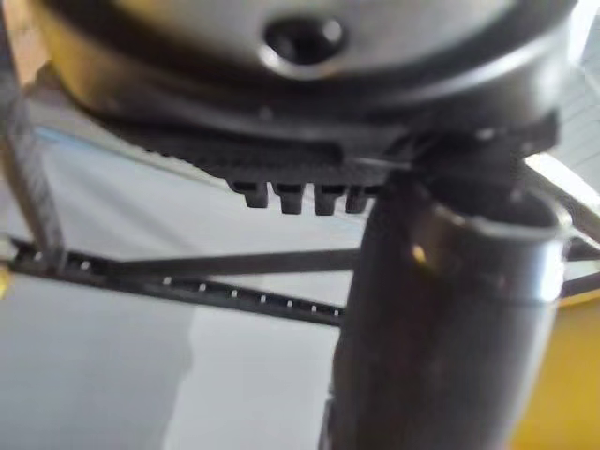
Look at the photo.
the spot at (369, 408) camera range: 0.060 m
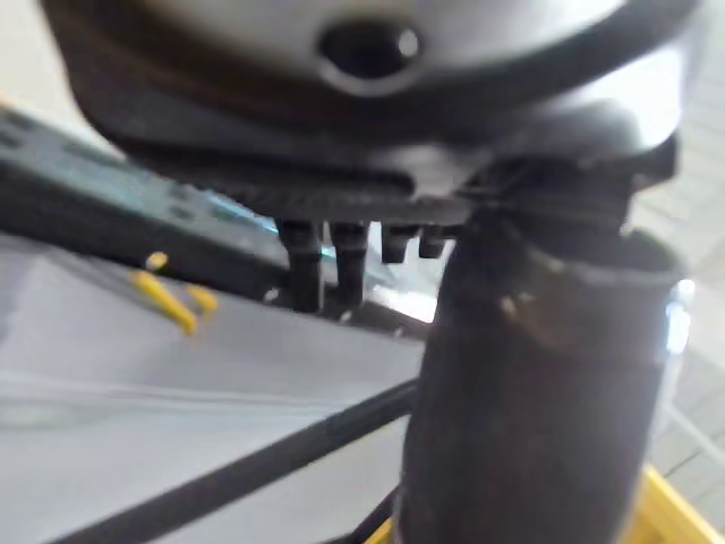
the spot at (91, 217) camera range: 0.079 m
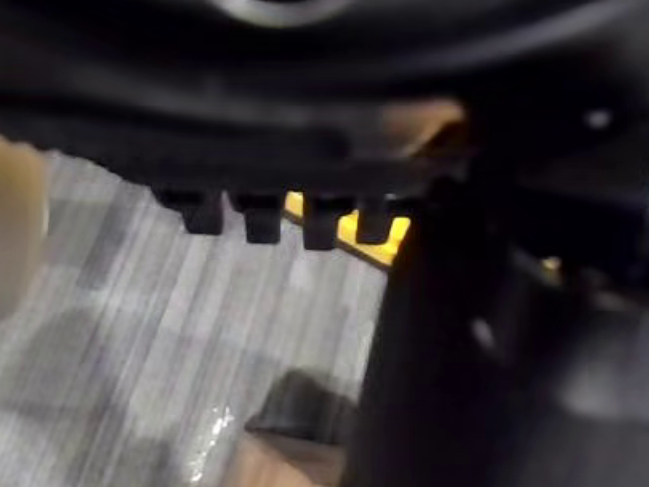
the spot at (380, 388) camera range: 0.061 m
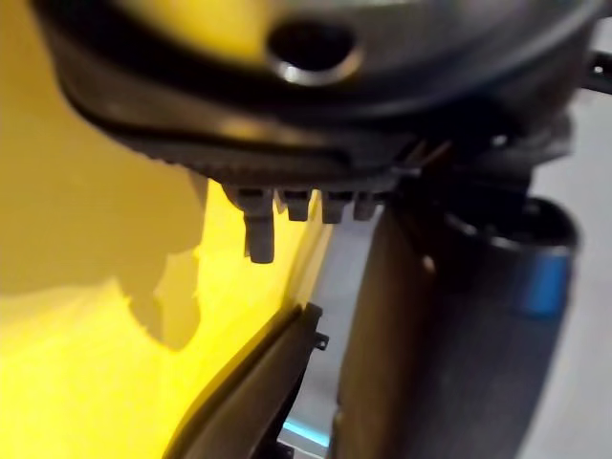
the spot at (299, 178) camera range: 0.060 m
